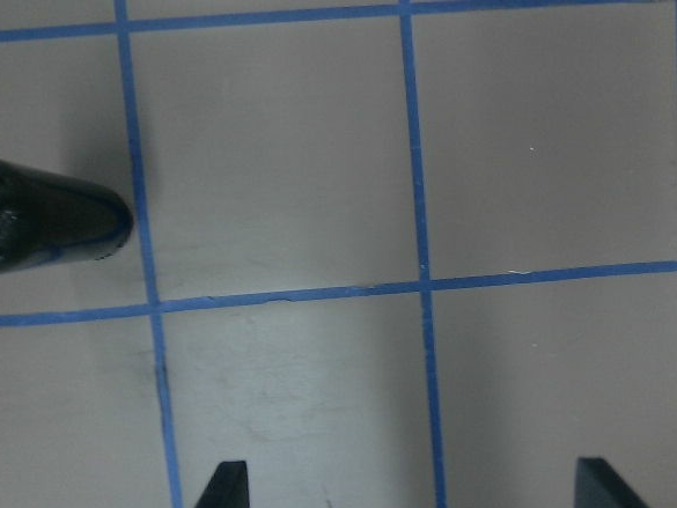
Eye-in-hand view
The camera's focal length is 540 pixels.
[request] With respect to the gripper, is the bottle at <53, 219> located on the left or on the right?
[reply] left
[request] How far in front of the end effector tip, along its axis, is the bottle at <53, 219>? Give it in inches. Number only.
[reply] 7.6
